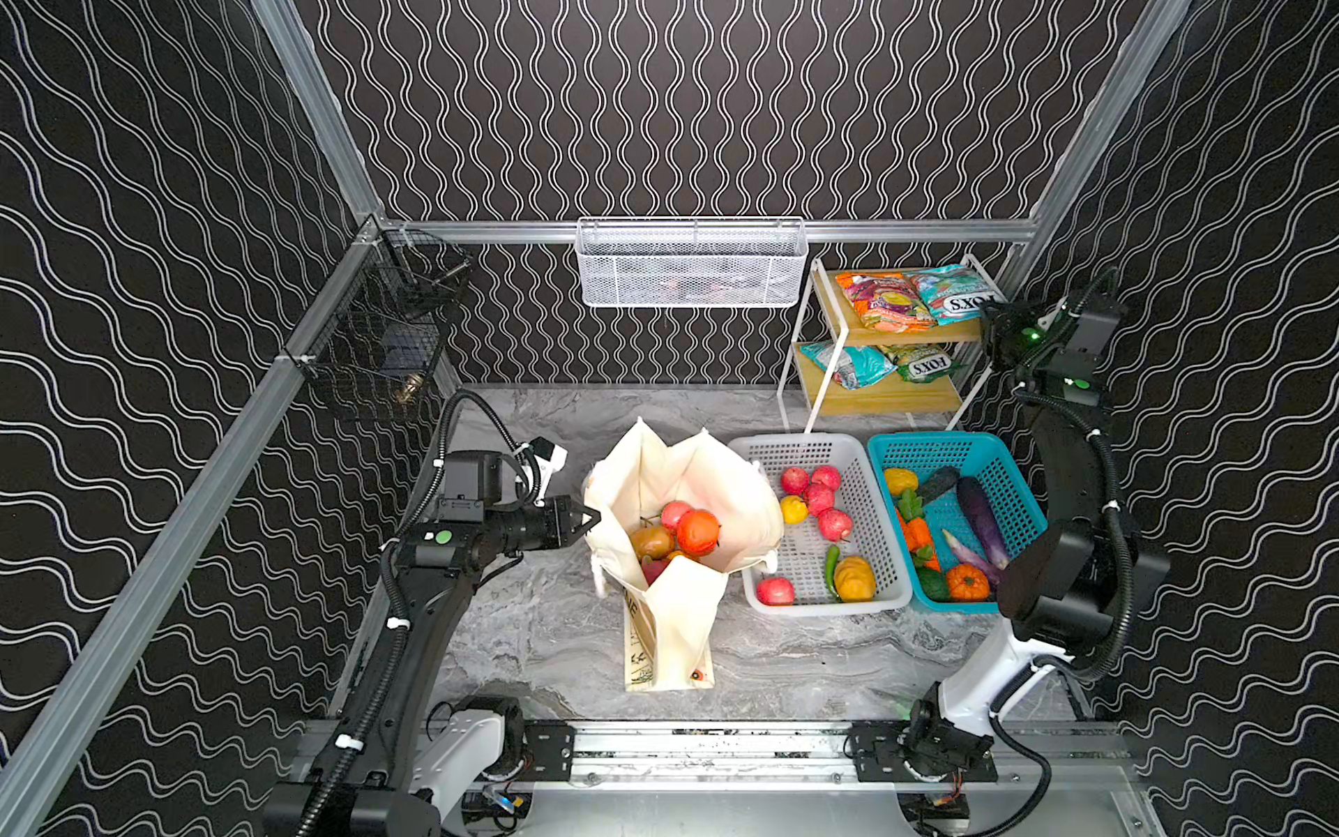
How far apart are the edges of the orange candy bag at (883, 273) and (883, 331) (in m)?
0.118
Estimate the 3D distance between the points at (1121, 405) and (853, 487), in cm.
41.0
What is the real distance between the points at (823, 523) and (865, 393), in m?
0.263
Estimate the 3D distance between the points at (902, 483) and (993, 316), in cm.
38.0
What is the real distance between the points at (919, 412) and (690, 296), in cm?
61.8
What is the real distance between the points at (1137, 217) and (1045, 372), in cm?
35.6
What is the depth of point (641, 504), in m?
0.994
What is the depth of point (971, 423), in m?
1.191
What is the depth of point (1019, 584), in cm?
52.6
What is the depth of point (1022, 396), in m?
0.636
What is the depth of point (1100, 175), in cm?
82.8
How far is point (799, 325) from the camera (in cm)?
105.6
